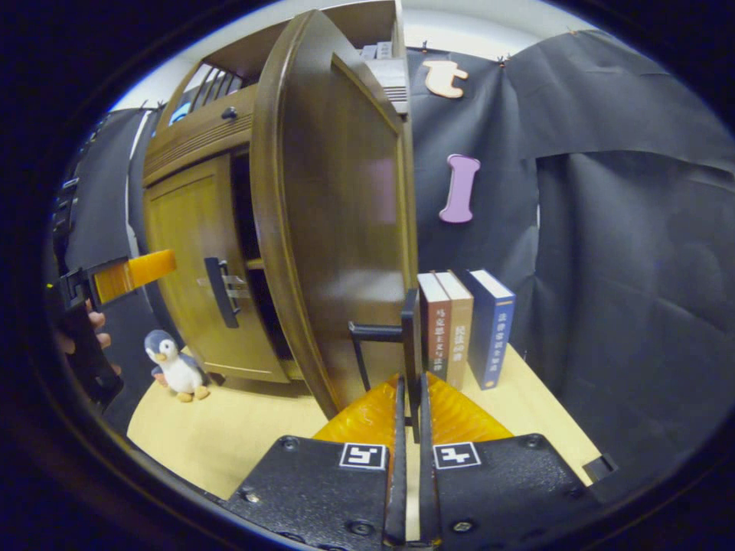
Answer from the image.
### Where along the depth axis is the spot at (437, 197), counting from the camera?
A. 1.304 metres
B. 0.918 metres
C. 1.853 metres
B. 0.918 metres

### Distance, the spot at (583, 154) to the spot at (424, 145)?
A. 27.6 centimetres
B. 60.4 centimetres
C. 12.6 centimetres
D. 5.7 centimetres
B. 60.4 centimetres

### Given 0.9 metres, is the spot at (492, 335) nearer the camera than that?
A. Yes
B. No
A. Yes

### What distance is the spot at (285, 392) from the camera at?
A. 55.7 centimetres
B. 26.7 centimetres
A. 55.7 centimetres

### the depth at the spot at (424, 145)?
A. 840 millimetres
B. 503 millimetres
A. 840 millimetres

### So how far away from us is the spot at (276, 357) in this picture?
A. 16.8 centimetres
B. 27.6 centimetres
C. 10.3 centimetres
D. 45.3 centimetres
D. 45.3 centimetres

